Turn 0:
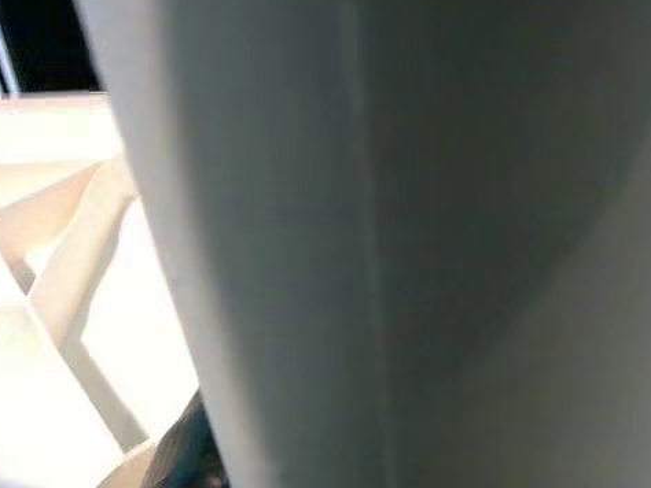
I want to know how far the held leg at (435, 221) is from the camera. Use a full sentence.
In camera coordinates, the held leg at (435, 221) has a depth of 1.8 in.

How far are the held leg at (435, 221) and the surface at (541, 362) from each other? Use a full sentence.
A string stretched from the held leg at (435, 221) to the surface at (541, 362) would measure 0.7 in.

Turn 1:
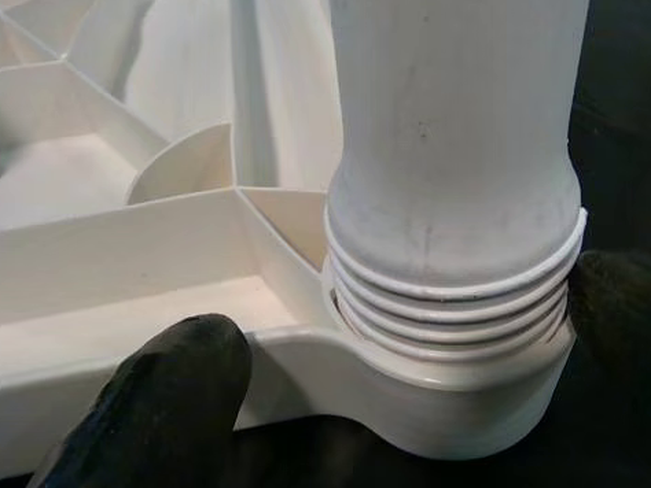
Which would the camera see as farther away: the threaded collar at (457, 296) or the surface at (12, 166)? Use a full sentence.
Between the threaded collar at (457, 296) and the surface at (12, 166), the object deeper in the scene is the surface at (12, 166).

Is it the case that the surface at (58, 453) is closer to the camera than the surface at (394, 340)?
yep

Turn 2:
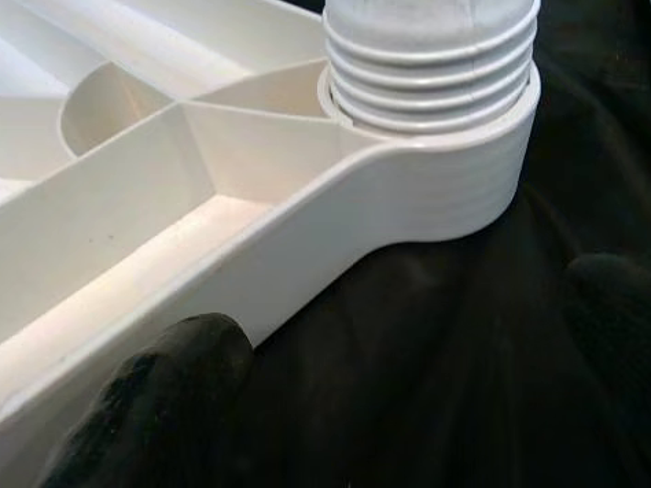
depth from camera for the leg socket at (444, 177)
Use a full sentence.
From the lens, the leg socket at (444, 177) is about 5.2 in away.

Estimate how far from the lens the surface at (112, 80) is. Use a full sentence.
Along the camera's viewing axis, the surface at (112, 80) is 7.5 in out.

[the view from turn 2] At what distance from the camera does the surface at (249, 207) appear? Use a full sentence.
In camera coordinates, the surface at (249, 207) has a depth of 6.8 in.

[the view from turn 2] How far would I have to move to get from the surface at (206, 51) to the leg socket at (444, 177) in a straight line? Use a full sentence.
The distance from the surface at (206, 51) to the leg socket at (444, 177) is 5.4 in.

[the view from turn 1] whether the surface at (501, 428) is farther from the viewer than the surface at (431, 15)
yep

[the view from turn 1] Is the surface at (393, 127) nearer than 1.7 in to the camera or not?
nope

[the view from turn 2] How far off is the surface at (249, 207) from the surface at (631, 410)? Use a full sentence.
The distance of the surface at (631, 410) from the surface at (249, 207) is about 4.8 in.

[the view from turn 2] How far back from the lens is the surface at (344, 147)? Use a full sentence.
In camera coordinates, the surface at (344, 147) has a depth of 5.4 in.

